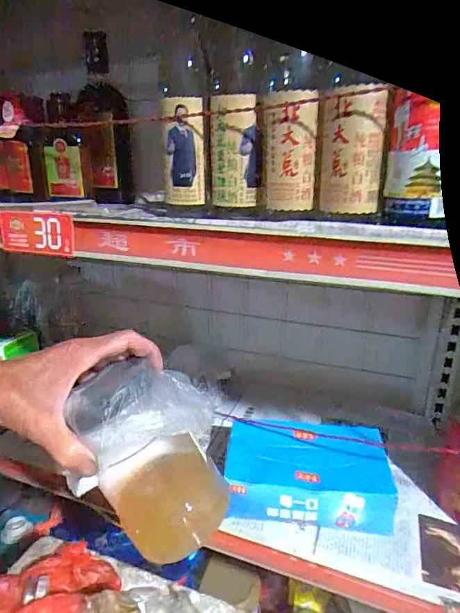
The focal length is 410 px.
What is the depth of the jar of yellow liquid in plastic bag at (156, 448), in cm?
35.0
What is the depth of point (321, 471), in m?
0.472
